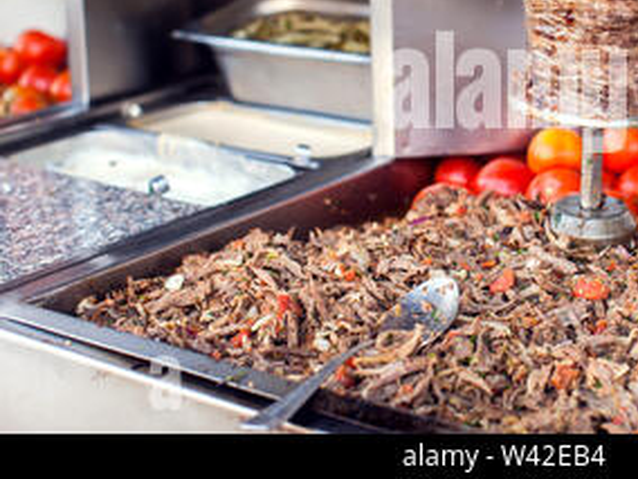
The metal serving spoon is at a depth of 4.8 ft.
The actual distance between the metal tray with food @ <293, 46> and the metal serving spoon @ <400, 318> is close to 2.1 ft.
Between pixel <508, 39> and pixel <124, 124>, the distance is 1.6 ft.
In this image, the depth of the metal tray with food @ <293, 46> is roughly 6.7 ft.
The camera is separated from pixel <124, 124> by 6.8 ft.
Going straight from pixel <52, 136> to pixel <239, 268> covers 1.8 ft.
From where the picture was taken, pixel <52, 136> is about 6.6 ft away.
